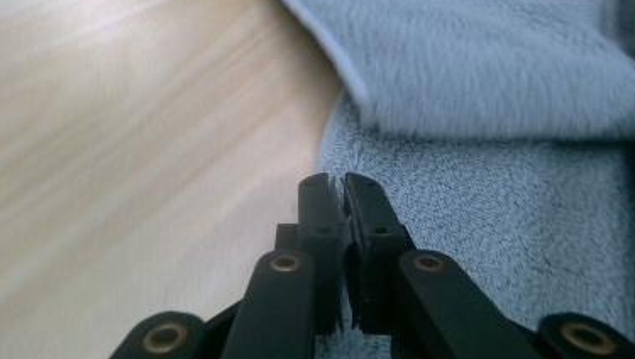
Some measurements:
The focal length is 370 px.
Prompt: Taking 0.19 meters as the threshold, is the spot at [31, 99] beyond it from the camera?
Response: no

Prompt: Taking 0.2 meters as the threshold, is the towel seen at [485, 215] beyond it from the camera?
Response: no

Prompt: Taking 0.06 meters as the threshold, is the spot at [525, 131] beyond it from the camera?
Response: yes

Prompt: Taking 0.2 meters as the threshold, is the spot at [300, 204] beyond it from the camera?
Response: no

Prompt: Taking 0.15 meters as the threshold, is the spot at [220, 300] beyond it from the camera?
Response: no

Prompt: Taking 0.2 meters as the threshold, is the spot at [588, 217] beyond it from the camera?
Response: no

